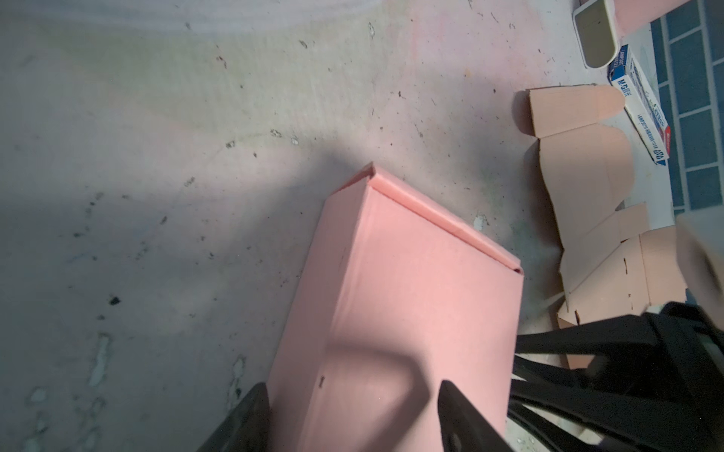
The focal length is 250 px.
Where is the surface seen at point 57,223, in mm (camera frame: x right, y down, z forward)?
(-99, -8, 85)

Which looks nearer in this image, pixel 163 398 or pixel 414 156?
pixel 163 398

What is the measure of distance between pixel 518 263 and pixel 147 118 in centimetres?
17.8

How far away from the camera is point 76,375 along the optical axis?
8.5 centimetres

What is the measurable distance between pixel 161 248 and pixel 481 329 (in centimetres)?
13.9

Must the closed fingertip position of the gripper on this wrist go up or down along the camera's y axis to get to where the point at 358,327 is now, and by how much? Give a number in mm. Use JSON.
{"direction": "up", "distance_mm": 25}

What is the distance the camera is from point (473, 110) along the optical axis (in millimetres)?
192

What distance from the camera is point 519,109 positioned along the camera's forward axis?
22.3 cm

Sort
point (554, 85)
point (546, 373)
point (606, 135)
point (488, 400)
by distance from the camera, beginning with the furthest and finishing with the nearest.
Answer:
1. point (606, 135)
2. point (554, 85)
3. point (546, 373)
4. point (488, 400)

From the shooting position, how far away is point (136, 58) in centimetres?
9.8

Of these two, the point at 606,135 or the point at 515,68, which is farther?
the point at 606,135

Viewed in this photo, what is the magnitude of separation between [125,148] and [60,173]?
0.065 feet

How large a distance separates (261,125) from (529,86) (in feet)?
0.824

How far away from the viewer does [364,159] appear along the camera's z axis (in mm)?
144

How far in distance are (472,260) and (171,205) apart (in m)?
0.130

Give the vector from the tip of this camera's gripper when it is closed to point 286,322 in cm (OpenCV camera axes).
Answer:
(-3.0, -1.8, 2.5)

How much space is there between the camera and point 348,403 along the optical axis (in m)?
0.085

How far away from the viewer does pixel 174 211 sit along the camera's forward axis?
0.101 metres

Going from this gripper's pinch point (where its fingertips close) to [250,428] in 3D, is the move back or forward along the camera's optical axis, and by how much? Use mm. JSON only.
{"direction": "back", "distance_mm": 20}

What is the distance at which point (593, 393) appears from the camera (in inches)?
4.58

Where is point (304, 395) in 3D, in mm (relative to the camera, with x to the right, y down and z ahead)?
(-15, 45, 83)

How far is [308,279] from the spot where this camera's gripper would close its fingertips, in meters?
0.046

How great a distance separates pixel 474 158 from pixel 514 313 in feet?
0.368

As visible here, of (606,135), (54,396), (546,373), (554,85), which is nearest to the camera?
(54,396)

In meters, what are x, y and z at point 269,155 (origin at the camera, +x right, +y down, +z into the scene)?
(-0.039, -0.040, 0.119)

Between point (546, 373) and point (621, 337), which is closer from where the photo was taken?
point (621, 337)

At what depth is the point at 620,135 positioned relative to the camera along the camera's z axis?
0.330 m
